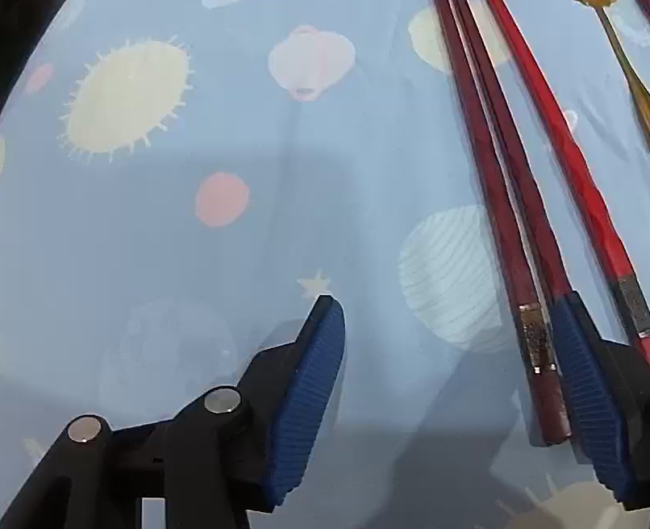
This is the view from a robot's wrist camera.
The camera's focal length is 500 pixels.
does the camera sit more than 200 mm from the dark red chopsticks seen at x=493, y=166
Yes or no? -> no
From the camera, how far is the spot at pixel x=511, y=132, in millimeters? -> 155
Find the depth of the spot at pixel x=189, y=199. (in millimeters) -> 167
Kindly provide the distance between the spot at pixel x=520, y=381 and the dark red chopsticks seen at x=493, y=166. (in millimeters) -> 69
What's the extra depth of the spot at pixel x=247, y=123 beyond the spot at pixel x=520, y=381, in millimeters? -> 49
